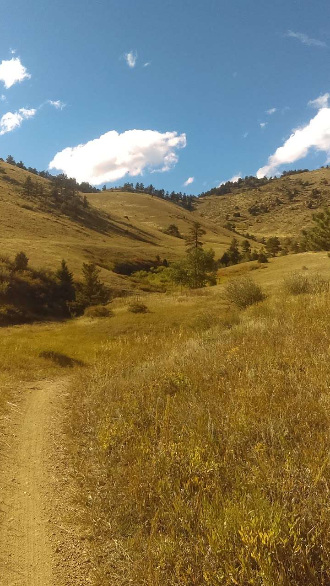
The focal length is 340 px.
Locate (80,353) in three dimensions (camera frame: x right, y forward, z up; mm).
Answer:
(-3952, 15959, -2811)

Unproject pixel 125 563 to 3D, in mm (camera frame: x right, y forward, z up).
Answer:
(-369, 3254, -2548)

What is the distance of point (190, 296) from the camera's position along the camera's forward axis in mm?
37822

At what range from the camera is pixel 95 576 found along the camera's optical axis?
11.0ft

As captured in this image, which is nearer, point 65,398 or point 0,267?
point 65,398

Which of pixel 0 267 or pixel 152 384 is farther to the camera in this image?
pixel 0 267

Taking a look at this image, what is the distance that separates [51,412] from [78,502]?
4252 mm

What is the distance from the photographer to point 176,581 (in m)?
2.88

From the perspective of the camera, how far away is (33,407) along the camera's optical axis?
8738mm

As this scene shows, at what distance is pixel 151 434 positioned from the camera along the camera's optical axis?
520 centimetres

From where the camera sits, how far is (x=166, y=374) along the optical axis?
7.20m

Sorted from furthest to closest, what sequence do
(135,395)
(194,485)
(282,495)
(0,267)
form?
(0,267) > (135,395) > (194,485) > (282,495)

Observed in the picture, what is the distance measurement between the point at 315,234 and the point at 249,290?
5.03 metres

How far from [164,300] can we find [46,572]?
33520mm

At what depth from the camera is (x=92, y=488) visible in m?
4.62

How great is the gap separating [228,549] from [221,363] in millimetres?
4227

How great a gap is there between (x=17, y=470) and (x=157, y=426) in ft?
8.12

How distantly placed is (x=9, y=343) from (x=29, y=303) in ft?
62.0

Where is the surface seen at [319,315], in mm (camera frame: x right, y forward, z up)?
(4079, 8977, -586)

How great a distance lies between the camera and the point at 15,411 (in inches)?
333

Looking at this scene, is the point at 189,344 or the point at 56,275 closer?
the point at 189,344

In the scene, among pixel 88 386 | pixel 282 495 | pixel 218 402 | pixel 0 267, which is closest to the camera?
pixel 282 495

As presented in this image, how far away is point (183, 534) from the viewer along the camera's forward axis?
3.27m
